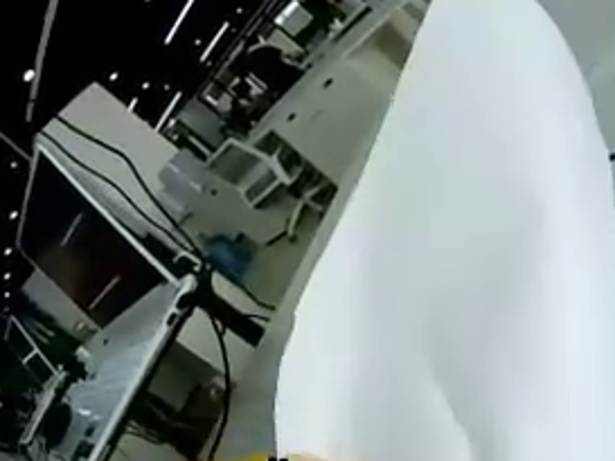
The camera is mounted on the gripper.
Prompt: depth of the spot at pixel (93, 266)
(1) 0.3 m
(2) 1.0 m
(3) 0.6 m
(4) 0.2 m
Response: 3

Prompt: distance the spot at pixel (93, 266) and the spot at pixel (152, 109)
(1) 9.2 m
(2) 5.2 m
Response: 2

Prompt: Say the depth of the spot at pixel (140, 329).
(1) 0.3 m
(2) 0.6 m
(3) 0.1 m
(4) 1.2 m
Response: 2

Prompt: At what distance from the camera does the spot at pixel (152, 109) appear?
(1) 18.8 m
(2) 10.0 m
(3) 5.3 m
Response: 3

